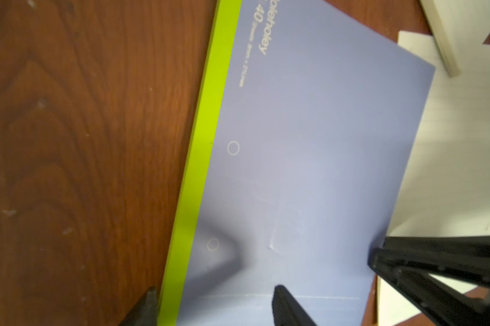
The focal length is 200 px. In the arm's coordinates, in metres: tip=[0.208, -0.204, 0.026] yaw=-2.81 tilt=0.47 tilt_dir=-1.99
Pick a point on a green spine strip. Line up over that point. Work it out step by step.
Green spine strip: pixel (199, 157)
Spot straight below the gripper: (210, 272)
Error right in the picture ≈ -0.006 m
Error up in the picture ≈ 0.059 m
Picture right, in the arm's axes = (cos(yaw), sin(yaw)) = (cos(-2.81), sin(-2.81)) = (-0.946, -0.326)
Picture up, in the arm's axes = (-sin(yaw), cos(yaw)) = (0.326, -0.946)
Move = error right * picture right + error up * picture up = -0.006 * (-0.946, -0.326) + 0.059 * (0.326, -0.946) = (0.025, -0.054) m
Target = tip + move = (0.208, -0.204) + (0.025, -0.054) = (0.233, -0.258) m
Length of the move = sqrt(0.025^2 + (-0.054)^2) = 0.060 m
Lined up already (within 0.02 m)? 0.060 >= 0.02, so no
